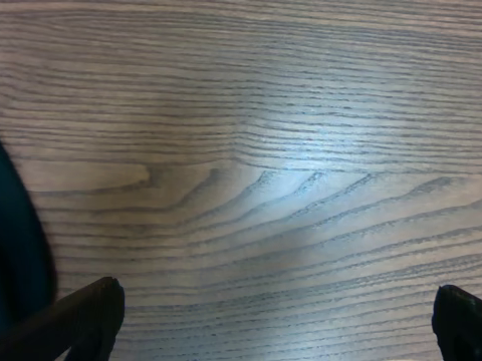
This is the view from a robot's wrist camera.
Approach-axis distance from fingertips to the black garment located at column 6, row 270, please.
The fingertips would draw level with the black garment located at column 6, row 270 after a forward move of 2.1 in.
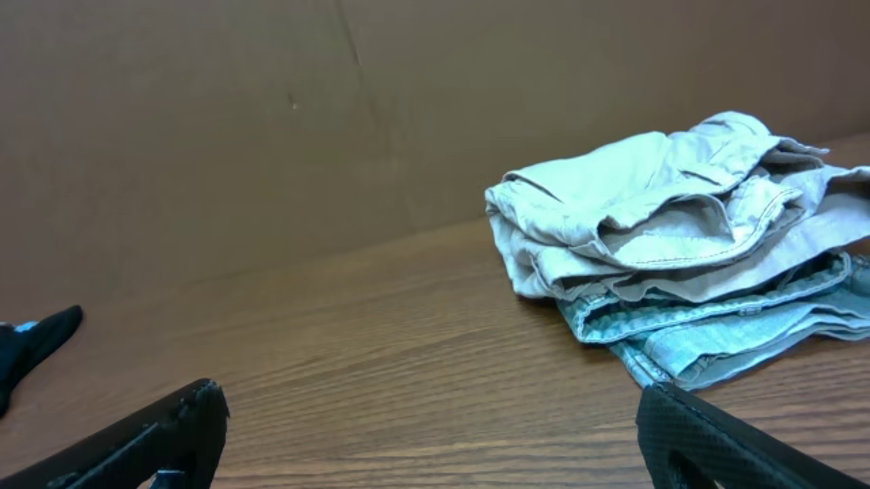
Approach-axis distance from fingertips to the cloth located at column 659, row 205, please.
The fingertips would draw level with the cloth located at column 659, row 205 after a forward move of 9.6 in.
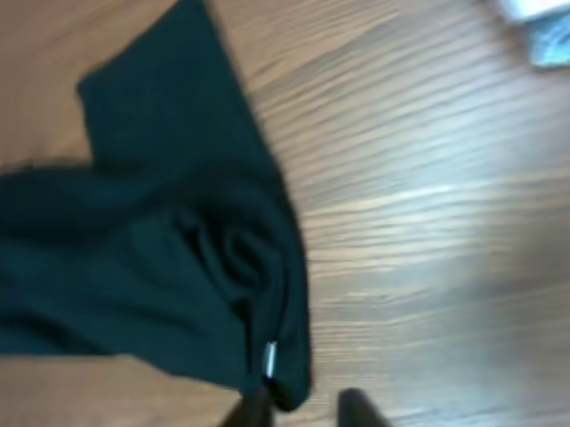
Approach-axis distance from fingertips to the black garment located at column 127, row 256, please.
The fingertips would draw level with the black garment located at column 127, row 256 after a forward move of 11.8 in.
